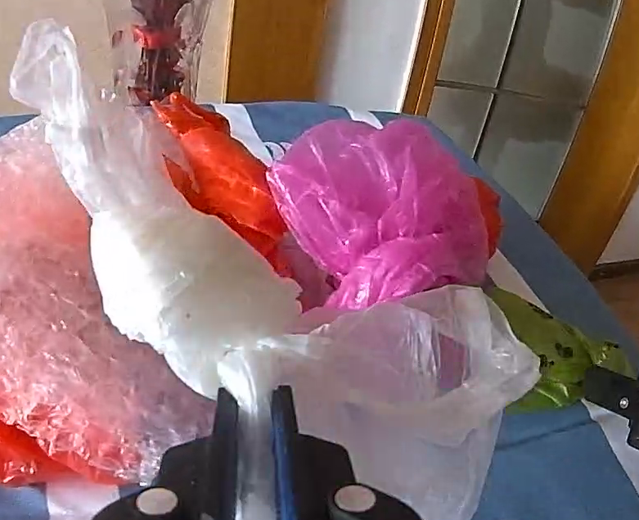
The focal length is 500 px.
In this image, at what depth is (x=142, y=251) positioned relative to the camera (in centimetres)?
12.6

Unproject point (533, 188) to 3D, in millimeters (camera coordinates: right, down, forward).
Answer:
(804, -268, 1754)

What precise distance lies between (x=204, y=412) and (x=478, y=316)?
0.328 ft

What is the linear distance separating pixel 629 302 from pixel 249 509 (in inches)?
79.56

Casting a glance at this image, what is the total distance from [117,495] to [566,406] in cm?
22.4

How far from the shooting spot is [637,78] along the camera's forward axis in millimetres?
1326

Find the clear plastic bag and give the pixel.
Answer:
(364, 394)

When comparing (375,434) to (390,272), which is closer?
(375,434)

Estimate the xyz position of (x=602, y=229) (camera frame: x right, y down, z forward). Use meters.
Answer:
(1.005, -0.114, 1.575)

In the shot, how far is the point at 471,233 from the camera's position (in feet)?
0.841

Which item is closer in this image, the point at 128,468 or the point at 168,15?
the point at 128,468

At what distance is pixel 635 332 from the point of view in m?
1.559

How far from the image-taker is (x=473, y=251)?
0.253 m

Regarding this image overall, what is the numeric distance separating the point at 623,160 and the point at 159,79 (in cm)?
154.1

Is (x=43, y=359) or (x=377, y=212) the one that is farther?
(x=377, y=212)

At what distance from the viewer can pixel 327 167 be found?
21.7 cm

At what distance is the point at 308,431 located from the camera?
0.378 feet

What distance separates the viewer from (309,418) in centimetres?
11.8
